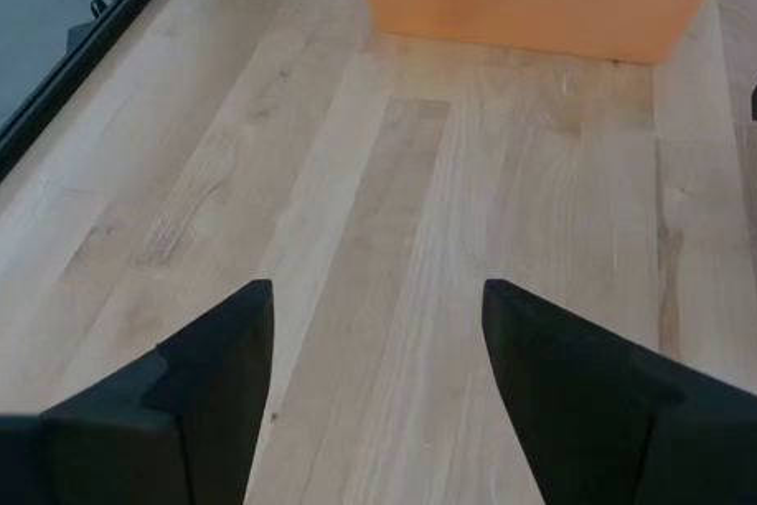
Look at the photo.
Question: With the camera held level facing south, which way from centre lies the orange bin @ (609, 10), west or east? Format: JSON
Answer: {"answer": "west"}

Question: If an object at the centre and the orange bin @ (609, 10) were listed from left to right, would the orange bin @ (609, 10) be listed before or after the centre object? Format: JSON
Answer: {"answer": "after"}

